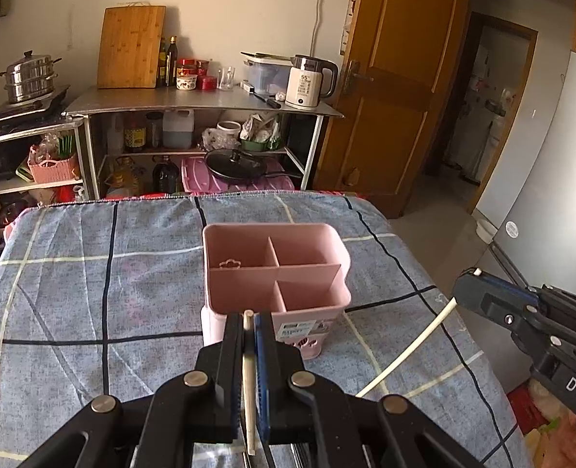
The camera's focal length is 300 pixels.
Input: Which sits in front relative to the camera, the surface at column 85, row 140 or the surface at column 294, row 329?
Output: surface at column 294, row 329
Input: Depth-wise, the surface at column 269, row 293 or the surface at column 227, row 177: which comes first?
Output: surface at column 269, row 293
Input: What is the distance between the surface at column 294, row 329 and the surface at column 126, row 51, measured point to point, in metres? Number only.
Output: 1.476
